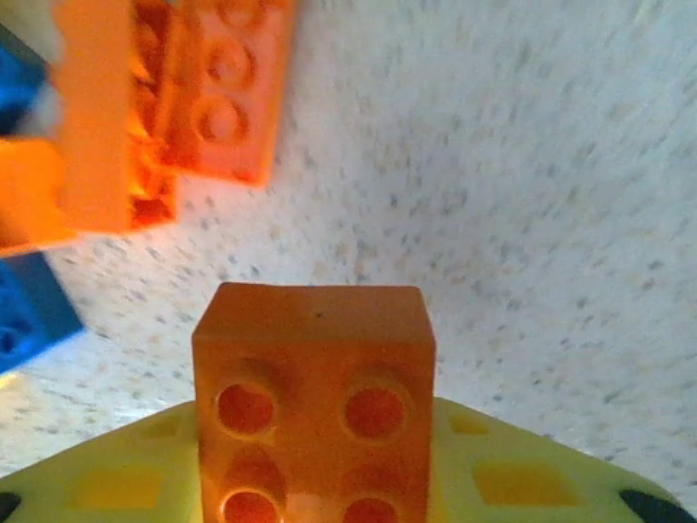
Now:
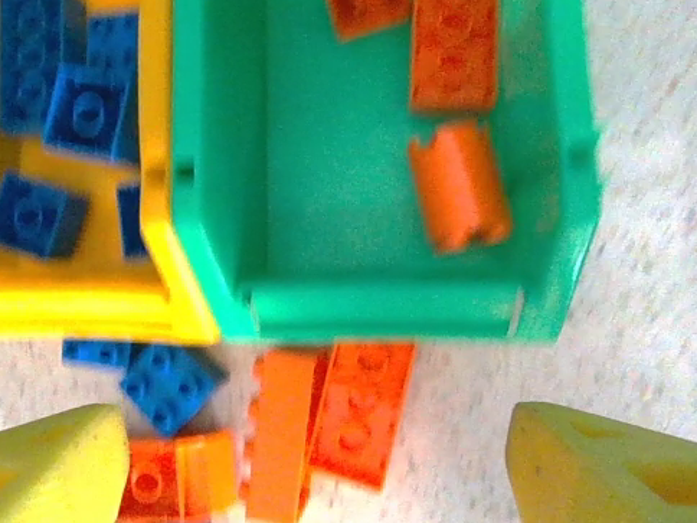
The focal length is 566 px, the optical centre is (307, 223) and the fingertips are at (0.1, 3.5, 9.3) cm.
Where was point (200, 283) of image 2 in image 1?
out of view
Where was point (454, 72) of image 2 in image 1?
out of view
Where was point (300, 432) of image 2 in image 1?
[125, 97]
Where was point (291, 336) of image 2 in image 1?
out of view
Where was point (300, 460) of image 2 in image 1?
[131, 144]
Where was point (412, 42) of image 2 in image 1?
out of view
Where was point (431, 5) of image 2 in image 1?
out of view
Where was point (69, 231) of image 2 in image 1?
out of view
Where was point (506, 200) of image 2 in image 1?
out of view
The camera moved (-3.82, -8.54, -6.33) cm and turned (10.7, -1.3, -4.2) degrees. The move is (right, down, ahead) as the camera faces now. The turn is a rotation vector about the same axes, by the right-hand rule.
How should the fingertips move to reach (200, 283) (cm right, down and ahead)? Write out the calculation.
Same point in image 1: out of view, so can't triangulate
Estimated depth ≈ 18.7 cm
Right of the camera = (x - centre x) × depth / focal length = (200 - 307) × 18.7 / 566 = -3.5 cm
Down from the camera = (y - centre y) × depth / focal length = (283 - 223) × 18.7 / 566 = 2.0 cm
Offset = (right, down, depth) - fingertips = (-3.5, 2.0, 18.7) - (0.1, 3.5, 9.3) = (-3.6, -1.5, 9.4) cm
Is that point where the fingertips would close? no
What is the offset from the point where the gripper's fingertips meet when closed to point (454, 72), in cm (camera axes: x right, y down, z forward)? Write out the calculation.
Same point in image 1: out of view, so can't triangulate
Estimated depth ≈ 21.5 cm
Right of the camera = (x - centre x) × depth / focal length = (454 - 307) × 21.5 / 566 = 5.6 cm
Down from the camera = (y - centre y) × depth / focal length = (72 - 223) × 21.5 / 566 = -5.7 cm
Offset = (right, down, depth) - fingertips = (5.6, -5.7, 21.5) - (0.1, 3.5, 9.3) = (5.5, -9.2, 12.2) cm
Is that point where the fingertips would close? no
